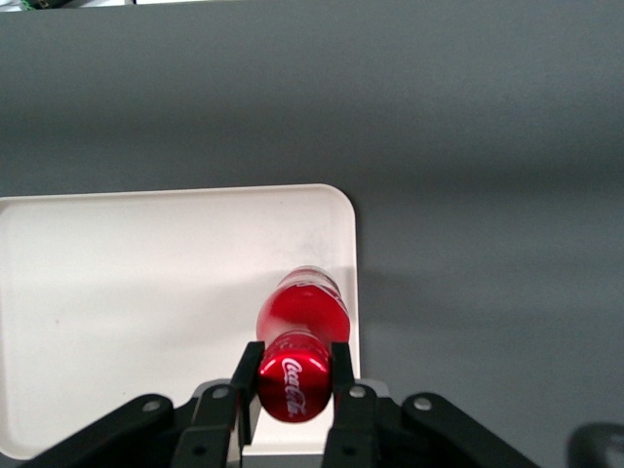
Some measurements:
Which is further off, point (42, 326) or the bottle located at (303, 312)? point (42, 326)
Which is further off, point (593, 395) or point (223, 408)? point (593, 395)
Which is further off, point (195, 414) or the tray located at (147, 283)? tray located at (147, 283)
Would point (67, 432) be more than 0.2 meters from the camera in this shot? Yes.
